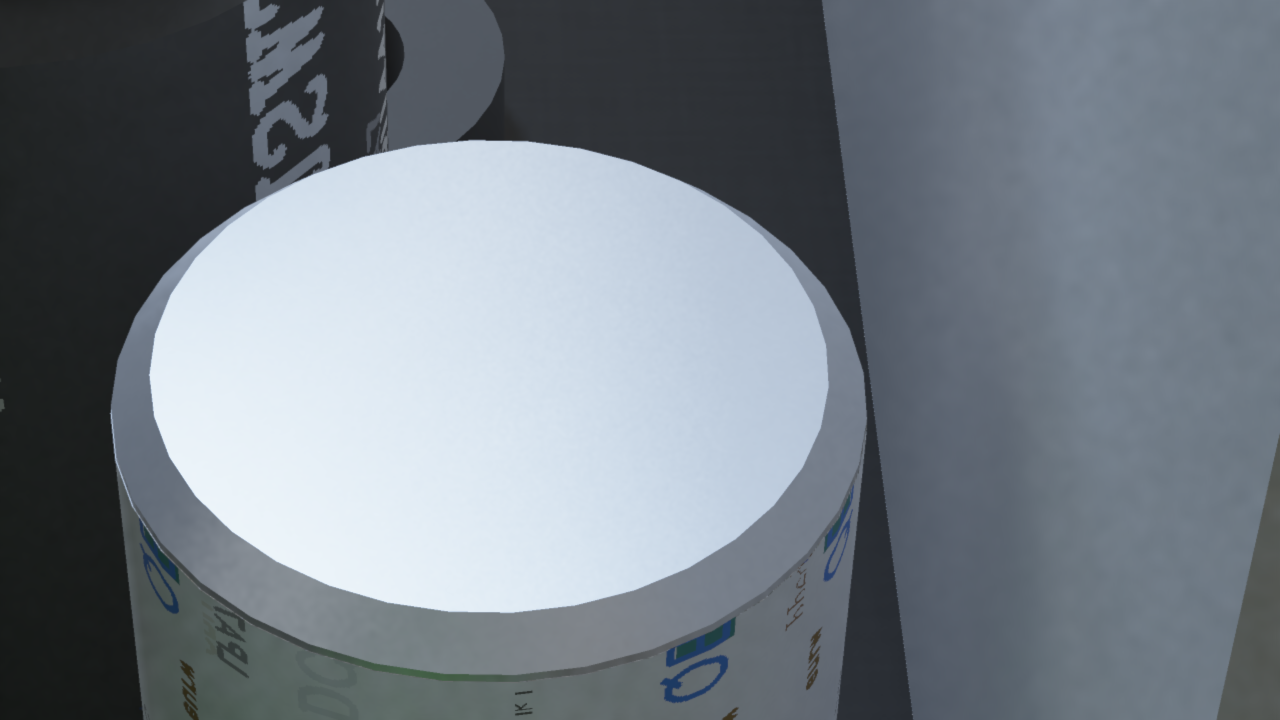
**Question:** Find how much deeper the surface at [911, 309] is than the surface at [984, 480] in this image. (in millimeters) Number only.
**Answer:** 62

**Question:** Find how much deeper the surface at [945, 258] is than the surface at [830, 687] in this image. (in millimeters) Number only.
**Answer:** 63

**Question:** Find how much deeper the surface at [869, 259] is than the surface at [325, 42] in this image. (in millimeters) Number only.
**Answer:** 112

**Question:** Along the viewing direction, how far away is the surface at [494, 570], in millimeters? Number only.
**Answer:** 320

